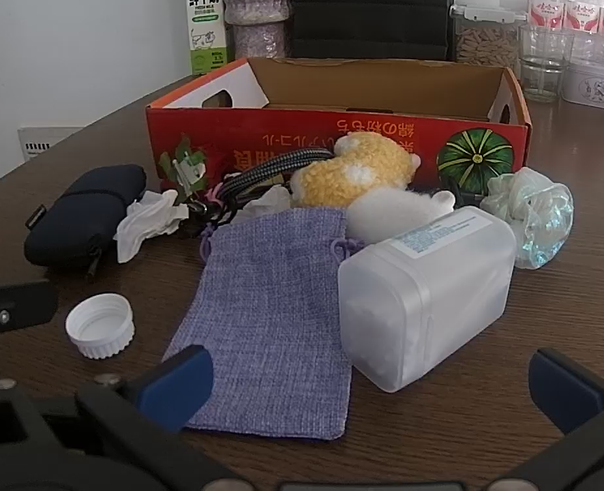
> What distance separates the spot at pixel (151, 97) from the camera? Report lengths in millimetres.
759 millimetres
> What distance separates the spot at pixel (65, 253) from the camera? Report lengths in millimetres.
318 millimetres
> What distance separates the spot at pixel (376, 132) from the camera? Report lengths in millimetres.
363 millimetres
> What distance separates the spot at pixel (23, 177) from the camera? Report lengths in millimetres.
513 millimetres
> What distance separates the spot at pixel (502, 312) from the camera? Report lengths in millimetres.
245 millimetres
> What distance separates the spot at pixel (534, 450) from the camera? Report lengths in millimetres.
185 millimetres
